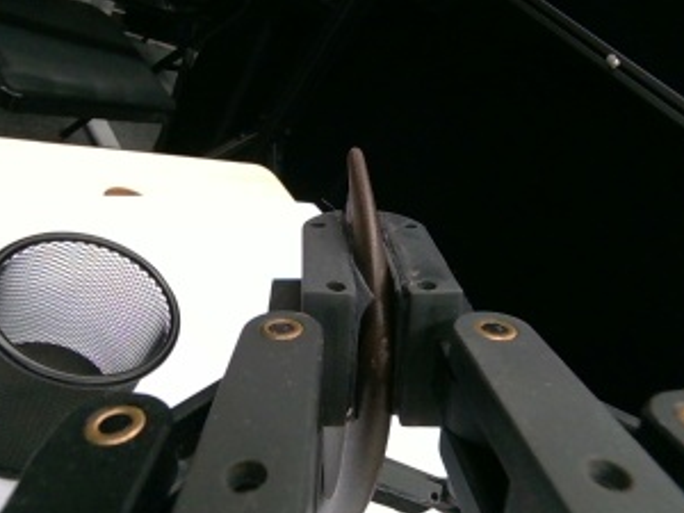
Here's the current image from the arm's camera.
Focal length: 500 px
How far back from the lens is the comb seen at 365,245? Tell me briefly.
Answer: That's 0.099m.
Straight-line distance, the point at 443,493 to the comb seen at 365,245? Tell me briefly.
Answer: Best guess: 0.133m.
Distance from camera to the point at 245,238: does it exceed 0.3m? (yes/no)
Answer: Yes.
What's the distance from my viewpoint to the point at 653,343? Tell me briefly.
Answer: Approximately 1.041m.
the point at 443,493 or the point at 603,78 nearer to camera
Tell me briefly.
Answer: I'd say the point at 443,493.
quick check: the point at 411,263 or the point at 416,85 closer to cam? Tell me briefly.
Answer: The point at 411,263 is nearer.
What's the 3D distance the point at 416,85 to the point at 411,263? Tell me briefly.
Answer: I get 1.287m.
